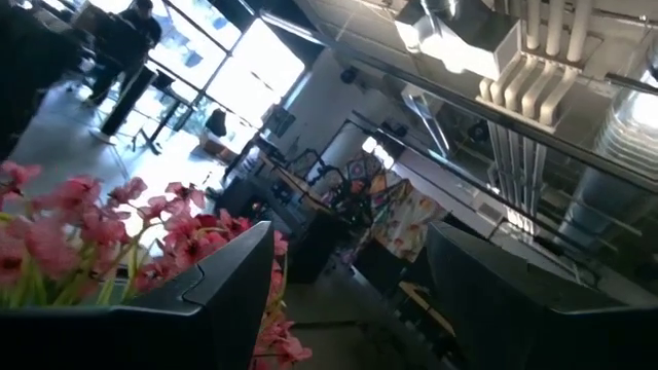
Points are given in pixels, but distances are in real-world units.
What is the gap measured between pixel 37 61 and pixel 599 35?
320.0 cm

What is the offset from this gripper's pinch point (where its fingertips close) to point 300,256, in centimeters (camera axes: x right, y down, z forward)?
(-26.3, 74.1, 328.8)

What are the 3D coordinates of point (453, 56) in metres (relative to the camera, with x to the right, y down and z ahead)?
(1.050, -1.029, 2.701)

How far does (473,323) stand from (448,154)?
16.972 feet

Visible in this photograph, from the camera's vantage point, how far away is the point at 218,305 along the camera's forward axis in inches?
2.46

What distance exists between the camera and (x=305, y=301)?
3.229 m

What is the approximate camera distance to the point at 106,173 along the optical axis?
2829 mm

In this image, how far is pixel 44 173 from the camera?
2317 mm

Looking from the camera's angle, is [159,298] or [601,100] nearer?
[159,298]

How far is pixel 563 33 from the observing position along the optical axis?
250.5 centimetres

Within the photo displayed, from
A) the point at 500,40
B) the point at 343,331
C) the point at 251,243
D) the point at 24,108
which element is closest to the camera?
the point at 251,243

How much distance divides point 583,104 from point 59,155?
4.331m

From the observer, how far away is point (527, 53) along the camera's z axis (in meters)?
2.687

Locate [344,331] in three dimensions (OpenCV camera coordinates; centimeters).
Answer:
(18.9, 144.6, 320.4)

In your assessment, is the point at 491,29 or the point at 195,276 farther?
the point at 491,29

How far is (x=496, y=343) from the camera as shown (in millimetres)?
71

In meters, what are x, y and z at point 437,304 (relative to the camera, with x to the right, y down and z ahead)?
(0.905, 0.992, 2.673)

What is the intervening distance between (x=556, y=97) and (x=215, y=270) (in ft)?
10.317

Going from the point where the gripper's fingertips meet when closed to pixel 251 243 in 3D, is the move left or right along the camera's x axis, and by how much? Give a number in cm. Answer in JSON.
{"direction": "left", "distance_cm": 3.0}

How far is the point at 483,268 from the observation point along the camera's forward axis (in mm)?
74

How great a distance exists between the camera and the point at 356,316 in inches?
143.28

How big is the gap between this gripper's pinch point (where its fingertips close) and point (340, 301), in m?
3.846

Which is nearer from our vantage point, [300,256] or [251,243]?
[251,243]

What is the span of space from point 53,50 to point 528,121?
3.102 m

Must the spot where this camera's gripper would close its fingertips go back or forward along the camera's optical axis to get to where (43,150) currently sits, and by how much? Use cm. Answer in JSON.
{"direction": "forward", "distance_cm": 242.8}

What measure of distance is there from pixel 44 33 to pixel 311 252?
10.634 ft

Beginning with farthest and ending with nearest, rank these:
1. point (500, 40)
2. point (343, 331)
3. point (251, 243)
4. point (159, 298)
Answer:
point (343, 331) > point (500, 40) > point (251, 243) > point (159, 298)
